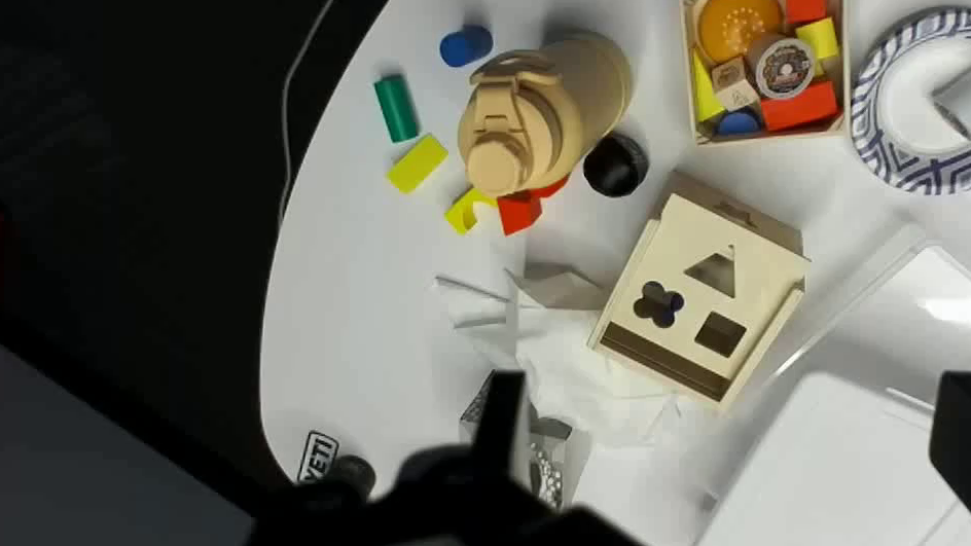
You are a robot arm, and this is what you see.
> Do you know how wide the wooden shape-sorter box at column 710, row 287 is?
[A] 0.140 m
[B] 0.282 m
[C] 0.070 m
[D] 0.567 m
[A] 0.140 m
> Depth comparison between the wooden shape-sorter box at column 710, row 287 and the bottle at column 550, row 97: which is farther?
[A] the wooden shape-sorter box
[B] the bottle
[A] the wooden shape-sorter box
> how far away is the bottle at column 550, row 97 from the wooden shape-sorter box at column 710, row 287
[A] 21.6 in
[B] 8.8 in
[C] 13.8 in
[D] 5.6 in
[B] 8.8 in
